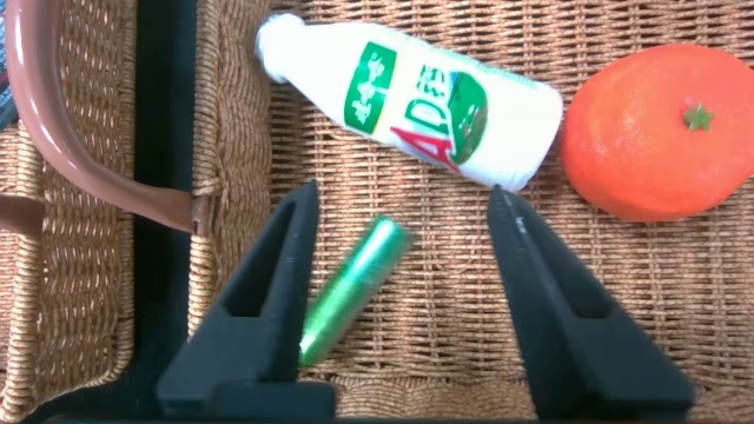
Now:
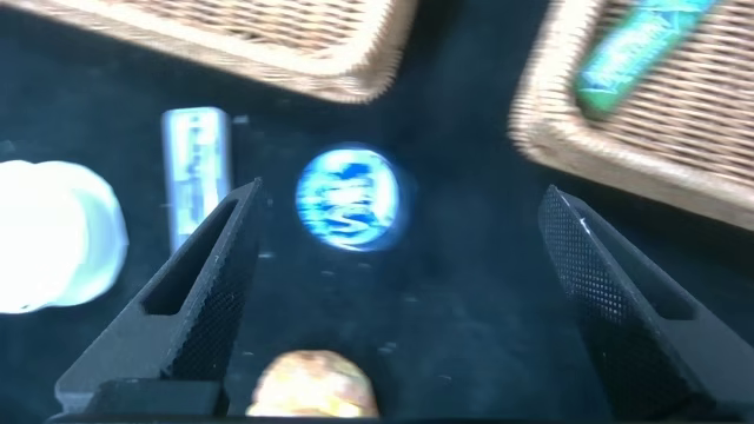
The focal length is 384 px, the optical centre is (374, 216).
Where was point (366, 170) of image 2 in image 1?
out of view
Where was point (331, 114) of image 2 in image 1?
[91, 395]
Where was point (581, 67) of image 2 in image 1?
hidden
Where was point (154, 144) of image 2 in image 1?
out of view
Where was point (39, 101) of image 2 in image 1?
out of view
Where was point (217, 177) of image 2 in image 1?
out of view
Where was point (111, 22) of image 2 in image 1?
out of view
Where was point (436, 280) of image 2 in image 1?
out of view
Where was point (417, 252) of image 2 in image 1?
out of view
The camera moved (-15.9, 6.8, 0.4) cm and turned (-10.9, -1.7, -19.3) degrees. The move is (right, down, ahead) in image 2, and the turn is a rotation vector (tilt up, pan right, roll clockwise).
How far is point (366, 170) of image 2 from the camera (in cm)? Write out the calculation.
Match in image 1: out of view, so can't triangulate
Estimated depth ≈ 16.1 cm
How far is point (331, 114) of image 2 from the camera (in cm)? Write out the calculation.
Match in image 1: (91, 395)
Lens distortion: small
With the camera's turn undone = (91, 395) rotated by (10.9, 1.7, 19.3) degrees = (91, 219)
Shift in x = 91 - 331 = -240 px
Pixels from centre = 91 - 374 = -283 px
Depth = (focal length · move right - pixels from centre · move ahead) / shift = (384 · (-15.9) - (-283) · 0.4) / (-240) = (-6105.6 - (-113.2)) / (-240) = -5992.4 / (-240) = 25.0 cm
